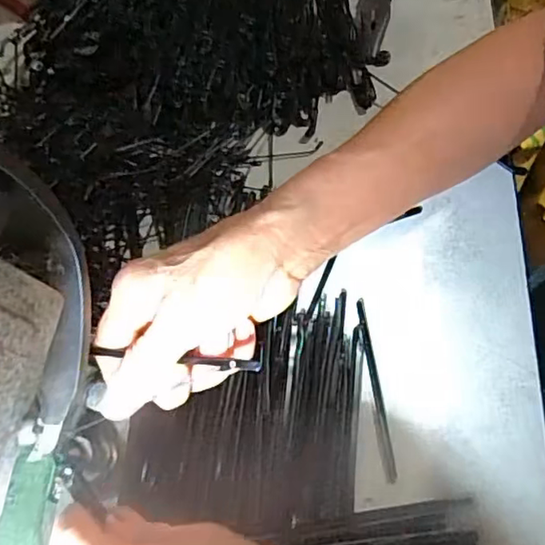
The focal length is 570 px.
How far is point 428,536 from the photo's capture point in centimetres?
29.8

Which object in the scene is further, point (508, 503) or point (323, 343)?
point (323, 343)

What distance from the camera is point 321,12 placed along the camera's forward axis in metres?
0.43

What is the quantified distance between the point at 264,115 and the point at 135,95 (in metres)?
0.09

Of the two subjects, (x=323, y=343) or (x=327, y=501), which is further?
(x=323, y=343)

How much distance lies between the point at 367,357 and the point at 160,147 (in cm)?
20.8

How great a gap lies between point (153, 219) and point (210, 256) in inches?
5.88

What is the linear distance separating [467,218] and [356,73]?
0.14 m

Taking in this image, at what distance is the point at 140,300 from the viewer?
287 millimetres

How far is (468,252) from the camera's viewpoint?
34.7 cm

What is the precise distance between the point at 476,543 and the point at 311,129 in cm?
27.2

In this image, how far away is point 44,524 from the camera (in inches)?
12.77

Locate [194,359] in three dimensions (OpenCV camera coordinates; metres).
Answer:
(-0.033, 0.037, 0.288)

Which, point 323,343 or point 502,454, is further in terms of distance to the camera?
point 323,343

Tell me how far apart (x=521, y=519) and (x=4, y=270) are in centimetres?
26.1

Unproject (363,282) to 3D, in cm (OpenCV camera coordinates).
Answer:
(6.0, 0.4, 35.5)

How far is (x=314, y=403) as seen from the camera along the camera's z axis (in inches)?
13.22

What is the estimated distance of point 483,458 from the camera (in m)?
0.31

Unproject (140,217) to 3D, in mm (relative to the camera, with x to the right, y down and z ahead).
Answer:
(-85, -41, 405)

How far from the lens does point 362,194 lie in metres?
0.29

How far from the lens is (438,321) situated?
33.7cm
